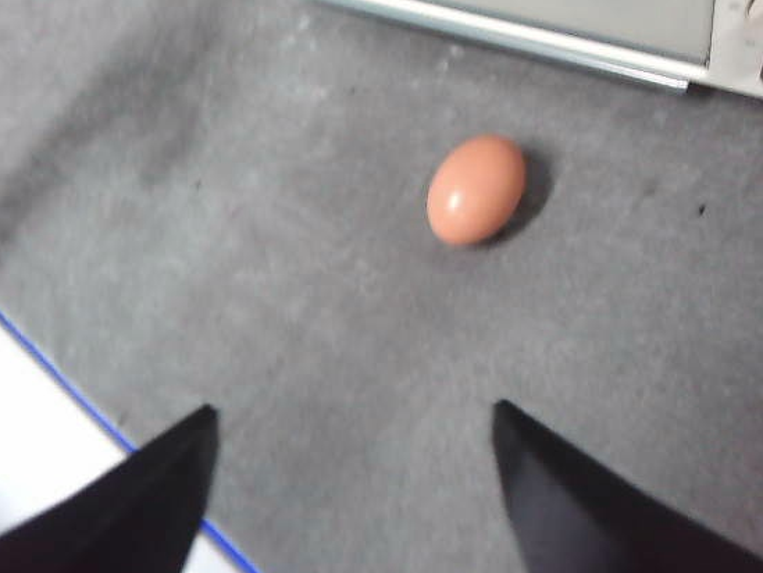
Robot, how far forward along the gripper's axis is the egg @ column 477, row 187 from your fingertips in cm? 19.0
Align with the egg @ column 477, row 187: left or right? right
